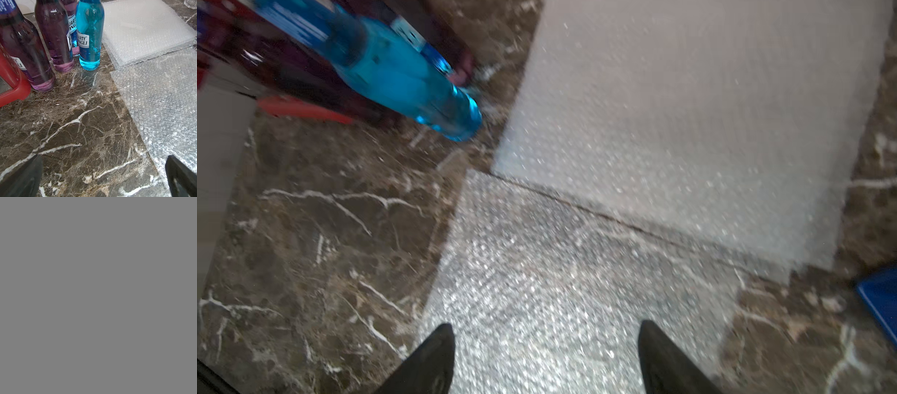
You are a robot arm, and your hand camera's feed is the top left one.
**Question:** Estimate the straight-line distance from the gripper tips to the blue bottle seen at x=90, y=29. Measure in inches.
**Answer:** 8.0 in

